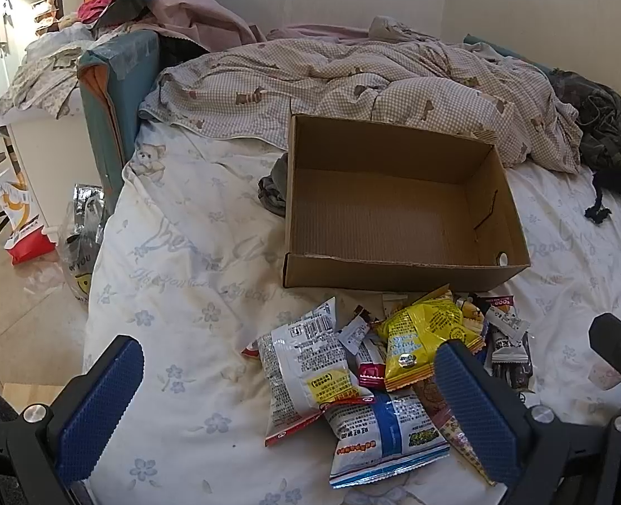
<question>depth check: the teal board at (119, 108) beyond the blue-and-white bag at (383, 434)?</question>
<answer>yes</answer>
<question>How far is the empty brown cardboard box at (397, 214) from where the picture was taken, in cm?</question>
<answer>45.8 cm</answer>
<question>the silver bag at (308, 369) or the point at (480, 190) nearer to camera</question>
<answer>the silver bag at (308, 369)</answer>
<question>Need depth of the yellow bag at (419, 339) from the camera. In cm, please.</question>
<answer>26.6 cm</answer>
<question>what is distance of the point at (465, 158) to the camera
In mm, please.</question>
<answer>438 mm</answer>
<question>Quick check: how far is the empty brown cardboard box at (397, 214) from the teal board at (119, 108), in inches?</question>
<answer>20.0 in</answer>
